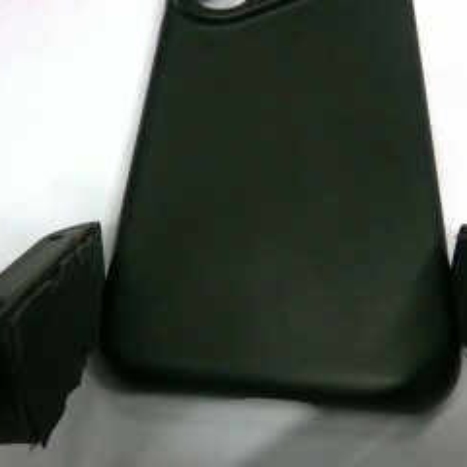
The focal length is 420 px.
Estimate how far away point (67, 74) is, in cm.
13.1
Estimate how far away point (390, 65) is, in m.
0.111
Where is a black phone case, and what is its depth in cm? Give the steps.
Pixel: (279, 298)
Edges: (123, 205), (438, 205)
Apparent span = 438 − 123 = 315 px
Actual span ≈ 7.2 cm
Distance from the camera = focal length × actual span / apparent span = 420 × 7.2 / 315 = 9.6 cm
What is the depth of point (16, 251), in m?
0.107
